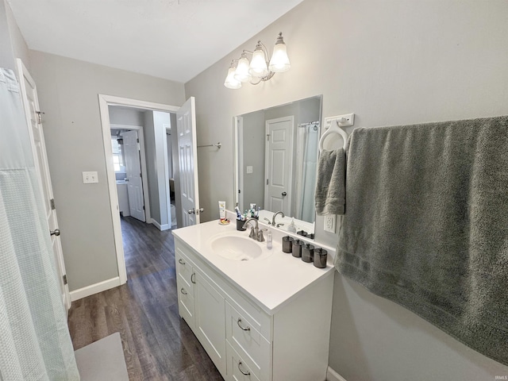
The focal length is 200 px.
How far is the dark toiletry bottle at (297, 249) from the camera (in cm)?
127.1
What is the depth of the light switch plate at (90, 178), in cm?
203.5
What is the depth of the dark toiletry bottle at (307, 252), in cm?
120.3
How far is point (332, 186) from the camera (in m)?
1.042
